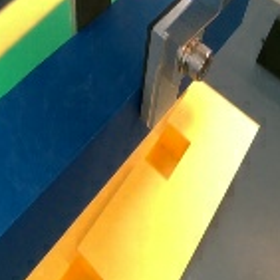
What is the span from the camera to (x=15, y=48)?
0.223 meters

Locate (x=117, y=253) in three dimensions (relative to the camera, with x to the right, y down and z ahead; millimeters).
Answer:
(-14, 54, 198)

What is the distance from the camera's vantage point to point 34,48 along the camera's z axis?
0.741ft

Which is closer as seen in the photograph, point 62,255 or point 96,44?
point 96,44

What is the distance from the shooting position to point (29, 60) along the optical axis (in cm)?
22.0

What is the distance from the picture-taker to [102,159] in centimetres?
12.8

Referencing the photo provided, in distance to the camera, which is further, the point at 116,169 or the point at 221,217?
the point at 221,217

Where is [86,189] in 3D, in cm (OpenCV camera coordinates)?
(-2.2, 1.5, 12.8)

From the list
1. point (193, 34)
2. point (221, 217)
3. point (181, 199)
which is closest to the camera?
point (193, 34)

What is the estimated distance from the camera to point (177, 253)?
0.670 feet

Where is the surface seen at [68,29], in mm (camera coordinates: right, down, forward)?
(-56, -66, 240)

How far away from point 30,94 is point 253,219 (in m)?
0.227

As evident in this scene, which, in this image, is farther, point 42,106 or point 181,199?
point 181,199

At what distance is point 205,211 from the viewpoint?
0.220 m

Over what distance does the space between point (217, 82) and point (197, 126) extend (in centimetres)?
11.3

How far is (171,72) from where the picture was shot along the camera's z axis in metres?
0.116

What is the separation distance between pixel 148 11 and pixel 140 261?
11.4 centimetres

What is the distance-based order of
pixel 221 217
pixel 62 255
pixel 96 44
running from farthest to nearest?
pixel 221 217 > pixel 62 255 > pixel 96 44

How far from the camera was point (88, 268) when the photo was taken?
0.674 feet

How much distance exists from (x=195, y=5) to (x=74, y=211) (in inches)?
2.99

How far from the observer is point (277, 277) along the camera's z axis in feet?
0.873

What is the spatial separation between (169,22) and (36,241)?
0.076 meters

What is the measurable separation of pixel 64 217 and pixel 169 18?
0.227 ft
